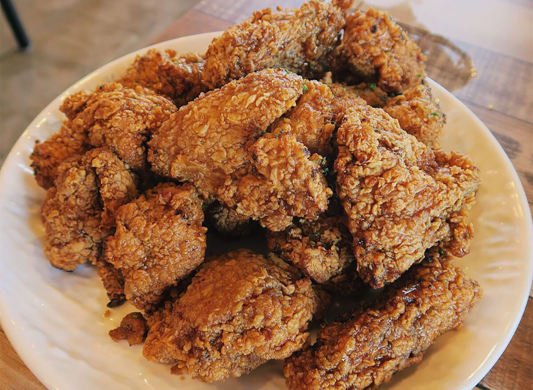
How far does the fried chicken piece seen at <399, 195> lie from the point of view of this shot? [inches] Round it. About 13 inches.
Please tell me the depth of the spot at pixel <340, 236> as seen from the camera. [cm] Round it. About 37 centimeters.
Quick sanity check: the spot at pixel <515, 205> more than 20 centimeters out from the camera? Yes.
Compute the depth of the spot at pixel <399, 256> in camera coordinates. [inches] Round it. About 14 inches.
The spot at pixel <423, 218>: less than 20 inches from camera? Yes.
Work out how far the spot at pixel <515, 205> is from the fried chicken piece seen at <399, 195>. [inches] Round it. About 4 inches.
